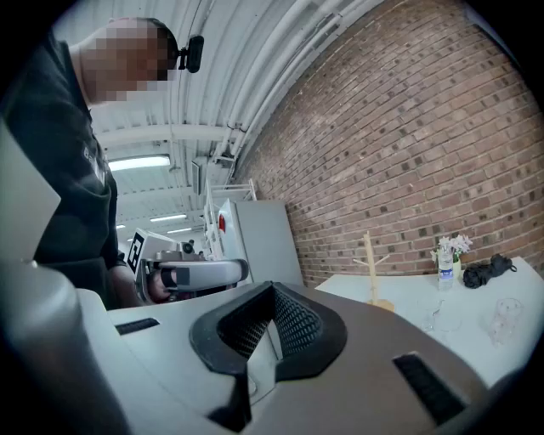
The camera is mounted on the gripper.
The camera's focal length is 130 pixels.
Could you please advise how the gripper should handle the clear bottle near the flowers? Grip it gently around the body and keep it upright, taking care not to squeeze it too hard or knock the flowers beside it.
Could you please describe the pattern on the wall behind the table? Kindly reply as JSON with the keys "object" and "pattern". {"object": "wall", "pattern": "rows of bricks with lighter mortar lines and scattered darker bricks"}
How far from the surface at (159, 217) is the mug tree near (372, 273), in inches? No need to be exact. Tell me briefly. Roughly 189 inches.
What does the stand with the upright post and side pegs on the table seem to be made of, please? It seems to be made of light-coloured wood.
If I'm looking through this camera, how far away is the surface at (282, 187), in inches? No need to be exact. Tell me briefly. 54 inches.
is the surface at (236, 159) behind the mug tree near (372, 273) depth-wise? Yep.
